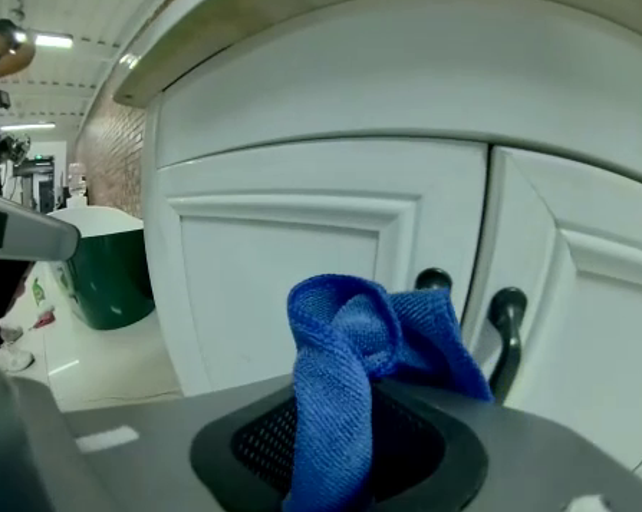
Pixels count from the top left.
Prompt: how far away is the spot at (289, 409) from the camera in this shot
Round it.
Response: It's 7 cm away.

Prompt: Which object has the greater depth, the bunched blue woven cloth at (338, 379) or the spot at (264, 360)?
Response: I think the spot at (264, 360).

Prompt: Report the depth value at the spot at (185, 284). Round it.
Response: Close to 21 cm.

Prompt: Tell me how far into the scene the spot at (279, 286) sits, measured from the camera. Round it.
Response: 15 cm, roughly.

